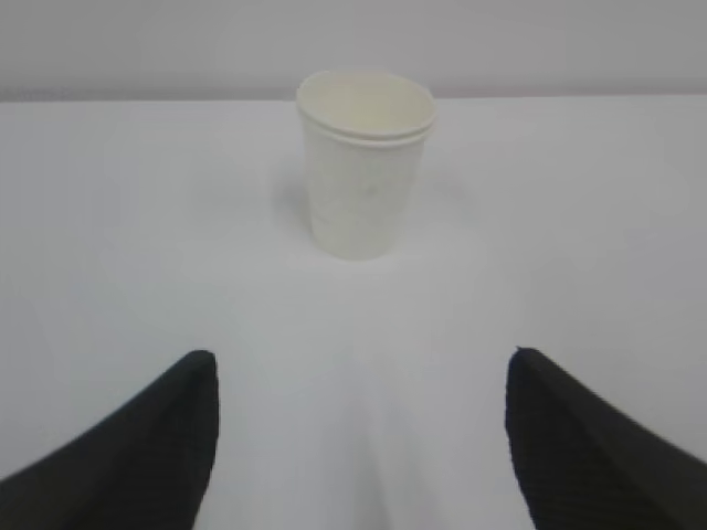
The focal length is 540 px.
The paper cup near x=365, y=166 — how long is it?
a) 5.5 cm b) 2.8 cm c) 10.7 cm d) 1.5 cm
c

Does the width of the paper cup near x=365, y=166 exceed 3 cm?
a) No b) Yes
b

